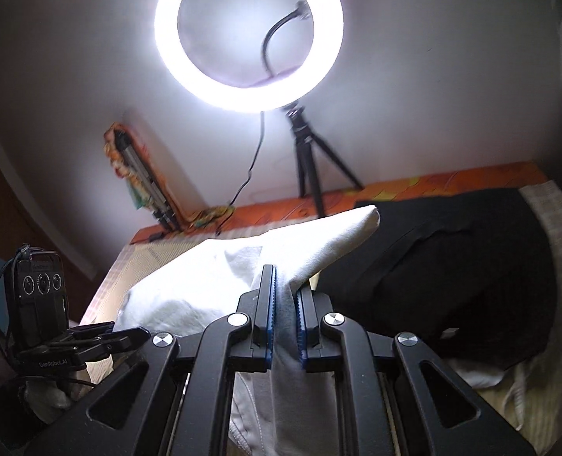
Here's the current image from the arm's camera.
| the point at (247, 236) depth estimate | 19.3 in |
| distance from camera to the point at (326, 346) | 2.9 in |
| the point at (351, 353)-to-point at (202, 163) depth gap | 17.6 in |
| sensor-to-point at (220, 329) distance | 3.1 in |
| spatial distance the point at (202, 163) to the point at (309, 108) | 10.8 in |
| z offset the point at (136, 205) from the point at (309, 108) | 7.6 in |
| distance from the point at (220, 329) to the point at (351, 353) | 1.8 in |
